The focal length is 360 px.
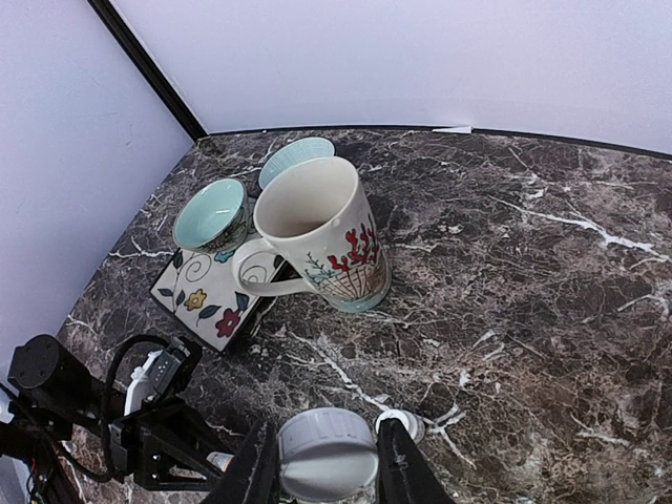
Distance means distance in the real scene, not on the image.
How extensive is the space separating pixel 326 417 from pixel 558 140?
467 millimetres

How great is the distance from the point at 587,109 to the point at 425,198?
0.836 feet

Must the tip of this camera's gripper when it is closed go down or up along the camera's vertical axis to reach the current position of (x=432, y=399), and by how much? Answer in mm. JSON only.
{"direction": "down", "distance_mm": 74}

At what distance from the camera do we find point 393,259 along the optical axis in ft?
1.27

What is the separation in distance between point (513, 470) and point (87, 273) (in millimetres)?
830

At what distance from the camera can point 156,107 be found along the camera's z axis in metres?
0.76

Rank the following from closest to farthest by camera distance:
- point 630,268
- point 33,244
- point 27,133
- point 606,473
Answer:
point 606,473 < point 630,268 < point 27,133 < point 33,244

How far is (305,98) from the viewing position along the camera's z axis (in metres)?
0.60

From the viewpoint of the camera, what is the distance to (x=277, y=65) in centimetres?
55.9

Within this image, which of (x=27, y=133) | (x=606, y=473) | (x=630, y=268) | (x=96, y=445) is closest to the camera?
(x=606, y=473)

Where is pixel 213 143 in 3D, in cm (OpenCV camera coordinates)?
(-25.2, -24.5, 75.5)

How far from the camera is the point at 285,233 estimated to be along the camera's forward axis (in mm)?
324

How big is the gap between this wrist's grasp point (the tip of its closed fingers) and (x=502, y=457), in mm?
223

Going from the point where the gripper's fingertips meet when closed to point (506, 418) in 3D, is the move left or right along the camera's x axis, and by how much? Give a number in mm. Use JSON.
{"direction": "right", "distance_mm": 147}

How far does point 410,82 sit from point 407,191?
0.576ft

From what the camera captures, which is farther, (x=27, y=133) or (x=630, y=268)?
(x=27, y=133)

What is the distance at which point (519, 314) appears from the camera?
294 mm

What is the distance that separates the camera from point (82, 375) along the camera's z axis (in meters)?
0.27

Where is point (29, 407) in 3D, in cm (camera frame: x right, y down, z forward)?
(-28.5, 14.9, 24.3)

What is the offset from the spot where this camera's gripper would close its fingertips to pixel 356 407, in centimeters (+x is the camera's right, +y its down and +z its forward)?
(2.7, 8.9, 21.2)

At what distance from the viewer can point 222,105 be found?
0.73m

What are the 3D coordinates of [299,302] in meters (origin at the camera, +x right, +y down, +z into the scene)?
(-0.030, 0.056, 0.403)

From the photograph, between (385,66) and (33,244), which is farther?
(33,244)

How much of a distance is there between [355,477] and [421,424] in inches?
8.22

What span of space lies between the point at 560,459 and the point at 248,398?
0.992 feet

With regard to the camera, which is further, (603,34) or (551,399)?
(603,34)

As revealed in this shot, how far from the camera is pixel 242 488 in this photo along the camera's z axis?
2.40 inches
